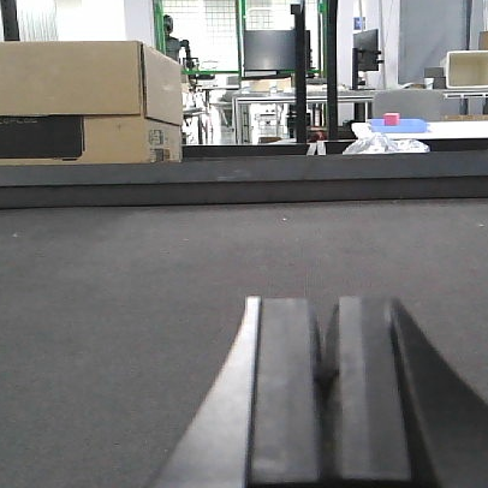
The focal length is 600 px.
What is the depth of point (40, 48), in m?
1.035
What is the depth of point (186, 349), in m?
0.529
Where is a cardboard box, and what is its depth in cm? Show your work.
Location: (19, 102)
Edge pixels: (60, 42), (60, 162)
Apparent size = 162 − 42 = 120 px
Physical size ≈ 20.9 cm
Depth = focal length × physical size / apparent size = 600 × 20.9 / 120 = 104.5 cm
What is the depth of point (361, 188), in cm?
105.5
